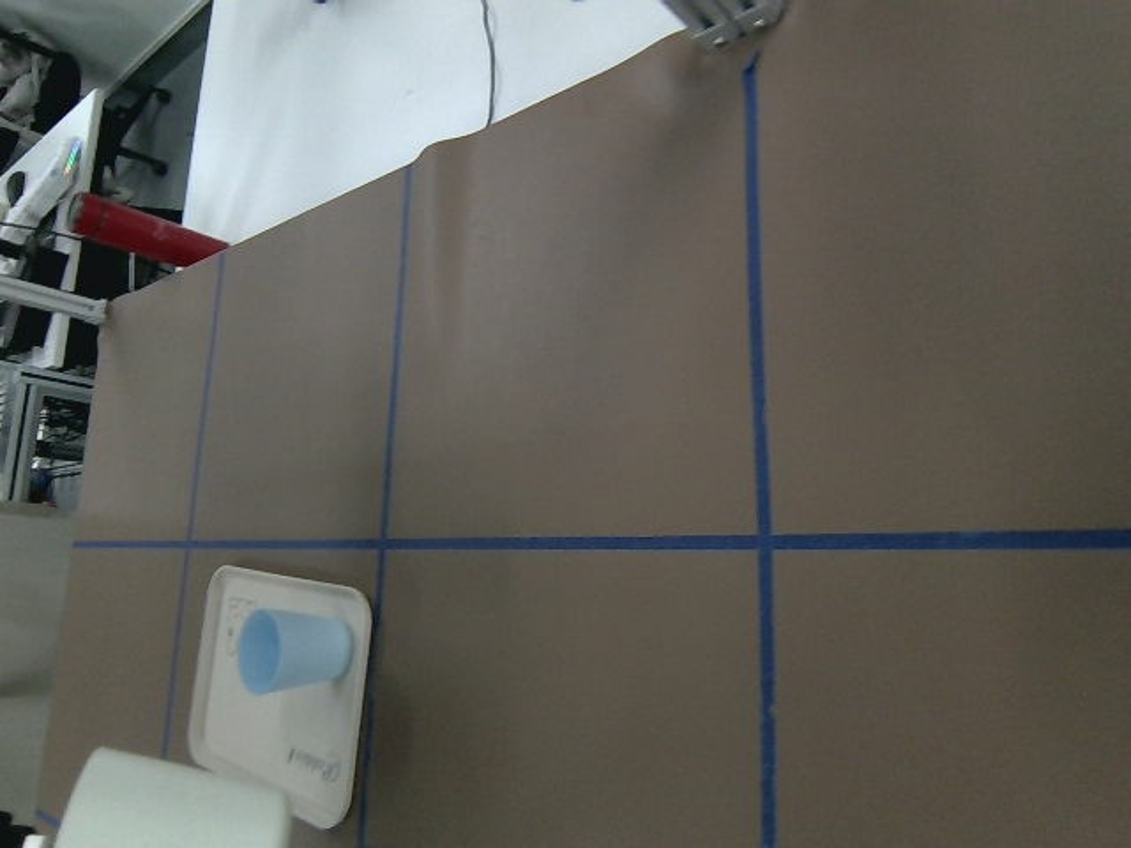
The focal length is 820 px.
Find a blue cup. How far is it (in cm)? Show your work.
Location: (288, 649)
Opposite edges: (239, 651), (352, 651)
Size in pixels = 352 - 239 = 113 px
Physical size ≈ 10.3 cm
Depth = focal length · physical size / size in pixels = 820 · 10.3 / 113 = 74.7 cm
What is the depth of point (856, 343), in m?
0.51
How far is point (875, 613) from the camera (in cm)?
47.5
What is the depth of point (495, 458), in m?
0.70
